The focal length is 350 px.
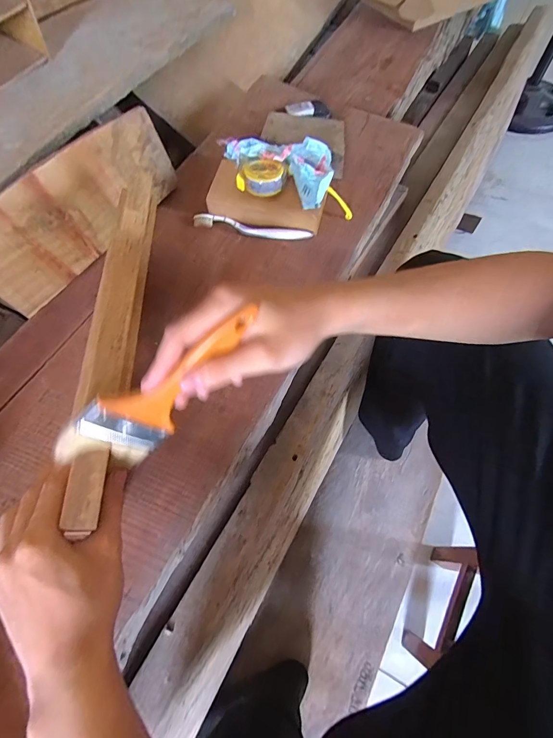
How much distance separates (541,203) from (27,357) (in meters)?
1.465

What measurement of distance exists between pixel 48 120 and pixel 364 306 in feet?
1.683

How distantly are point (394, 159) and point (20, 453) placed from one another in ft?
2.319

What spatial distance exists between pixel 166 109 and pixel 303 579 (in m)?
0.962

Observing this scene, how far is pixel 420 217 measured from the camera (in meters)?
0.620

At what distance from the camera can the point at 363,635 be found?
0.662 m

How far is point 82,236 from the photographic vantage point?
46.9cm

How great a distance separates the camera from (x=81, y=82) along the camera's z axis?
0.501 m

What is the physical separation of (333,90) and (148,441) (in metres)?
0.831

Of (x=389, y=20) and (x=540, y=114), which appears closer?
(x=389, y=20)

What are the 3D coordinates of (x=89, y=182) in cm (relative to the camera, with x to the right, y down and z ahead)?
(-24.2, -24.2, 45.0)

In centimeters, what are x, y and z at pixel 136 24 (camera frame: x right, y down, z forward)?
(-23.6, -58.0, 58.6)

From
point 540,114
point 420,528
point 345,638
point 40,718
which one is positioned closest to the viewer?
point 40,718

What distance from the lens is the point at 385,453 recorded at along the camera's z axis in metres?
0.786

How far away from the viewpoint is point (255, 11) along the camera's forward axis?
0.751m

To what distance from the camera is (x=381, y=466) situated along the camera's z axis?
2.627ft

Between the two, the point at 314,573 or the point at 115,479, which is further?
the point at 314,573

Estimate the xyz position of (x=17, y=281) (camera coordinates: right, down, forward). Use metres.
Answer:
(-0.319, -0.108, 0.429)

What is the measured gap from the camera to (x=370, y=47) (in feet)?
2.520

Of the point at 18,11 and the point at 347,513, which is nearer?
the point at 18,11

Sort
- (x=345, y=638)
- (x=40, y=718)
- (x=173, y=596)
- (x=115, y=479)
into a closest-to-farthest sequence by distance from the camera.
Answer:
(x=40, y=718) < (x=115, y=479) < (x=173, y=596) < (x=345, y=638)

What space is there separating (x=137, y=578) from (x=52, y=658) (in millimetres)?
122

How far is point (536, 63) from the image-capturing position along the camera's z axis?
1.196 m
